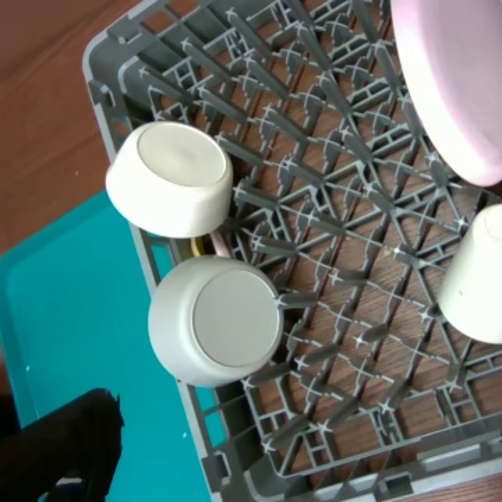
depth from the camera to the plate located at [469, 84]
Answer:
The camera is 13.3 inches from the plate located at [469, 84].
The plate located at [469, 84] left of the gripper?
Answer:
No
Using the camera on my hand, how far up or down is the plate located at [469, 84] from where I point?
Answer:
Target offset 1.7 inches up.
